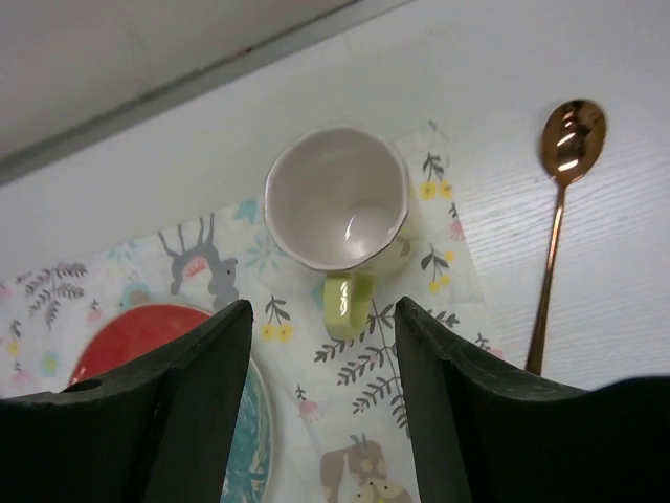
What distance is the plate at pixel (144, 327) from the robot's fingertips in metres? Round it. About 0.27 meters straight-line.
The mug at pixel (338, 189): nearer than 0.066 meters to the end effector's fingertips? (Y/N) N
Right or left: which way to slide the gripper toward the handle at pixel (348, 290)? My answer: right.
how far do the fingers have to go forward to get to the placemat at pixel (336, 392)
In metres, please. Round it. Roughly 0.04 meters.
find the forward offset of the handle at pixel (348, 290) from the fingertips along the approach axis
In metres, please. Round it. Roughly 0.05 meters.
